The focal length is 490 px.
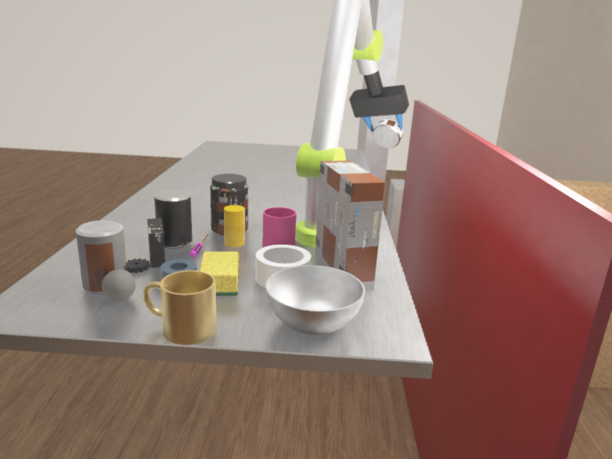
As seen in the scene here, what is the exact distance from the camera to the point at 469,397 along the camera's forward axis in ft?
3.71

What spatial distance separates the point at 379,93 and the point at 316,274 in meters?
0.72

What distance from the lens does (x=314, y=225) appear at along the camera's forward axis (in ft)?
3.52

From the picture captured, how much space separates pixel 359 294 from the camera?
774 millimetres

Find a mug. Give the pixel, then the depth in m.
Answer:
(278, 226), 0.956 m

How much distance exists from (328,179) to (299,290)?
8.75 inches

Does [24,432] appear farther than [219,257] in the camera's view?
Yes

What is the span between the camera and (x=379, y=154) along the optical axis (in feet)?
7.41

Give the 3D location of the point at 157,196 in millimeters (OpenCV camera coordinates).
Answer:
(-303, -68, 1003)

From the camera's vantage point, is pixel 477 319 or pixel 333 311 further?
pixel 477 319

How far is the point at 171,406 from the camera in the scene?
5.781 ft

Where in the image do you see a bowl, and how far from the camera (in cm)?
(314, 295), 82.5 cm

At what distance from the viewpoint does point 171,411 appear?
1737 millimetres

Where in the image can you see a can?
(387, 133)

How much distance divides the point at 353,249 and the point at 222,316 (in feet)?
0.81

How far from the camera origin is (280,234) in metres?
0.96

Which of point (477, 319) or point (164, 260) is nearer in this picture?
point (164, 260)

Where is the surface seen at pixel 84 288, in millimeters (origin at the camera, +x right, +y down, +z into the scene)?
(-378, 101, 836)

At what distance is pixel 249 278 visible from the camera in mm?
916

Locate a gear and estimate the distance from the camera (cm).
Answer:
(137,265), 92.3 cm

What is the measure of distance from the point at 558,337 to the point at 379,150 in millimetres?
1605
